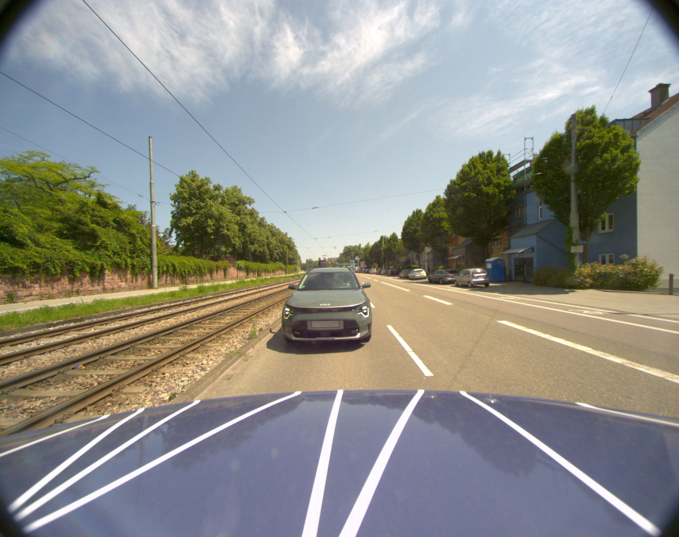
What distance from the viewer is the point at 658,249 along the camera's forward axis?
14511mm

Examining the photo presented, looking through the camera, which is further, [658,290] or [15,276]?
[658,290]

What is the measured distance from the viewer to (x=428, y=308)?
9.30m

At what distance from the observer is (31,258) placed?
434 inches

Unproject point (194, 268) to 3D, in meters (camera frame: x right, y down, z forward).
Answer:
(-14.61, -0.27, 23.76)

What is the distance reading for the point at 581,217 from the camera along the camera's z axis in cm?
1498

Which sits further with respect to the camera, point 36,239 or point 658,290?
point 658,290

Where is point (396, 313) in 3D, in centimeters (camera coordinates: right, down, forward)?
(198, 151, 844)

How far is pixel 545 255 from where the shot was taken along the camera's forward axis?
18.8 m

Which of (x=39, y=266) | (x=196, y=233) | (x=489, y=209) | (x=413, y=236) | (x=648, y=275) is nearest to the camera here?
(x=39, y=266)

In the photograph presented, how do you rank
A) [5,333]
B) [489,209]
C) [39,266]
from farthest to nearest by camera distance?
[489,209] → [39,266] → [5,333]

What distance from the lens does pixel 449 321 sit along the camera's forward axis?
7058 mm

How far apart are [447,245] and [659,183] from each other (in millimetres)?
21982

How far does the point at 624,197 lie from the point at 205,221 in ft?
130

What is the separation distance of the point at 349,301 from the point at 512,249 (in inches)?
912

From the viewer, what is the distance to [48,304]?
11.3 metres

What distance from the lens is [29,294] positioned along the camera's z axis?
11142 millimetres

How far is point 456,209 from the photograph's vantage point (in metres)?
25.4

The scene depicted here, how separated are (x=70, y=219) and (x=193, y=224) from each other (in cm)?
1939

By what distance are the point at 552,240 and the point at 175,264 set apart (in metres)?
31.3

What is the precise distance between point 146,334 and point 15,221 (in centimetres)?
1123

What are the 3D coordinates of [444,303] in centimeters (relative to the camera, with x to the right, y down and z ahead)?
(449, 140, 1032)

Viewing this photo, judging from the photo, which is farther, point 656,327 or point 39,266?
point 39,266
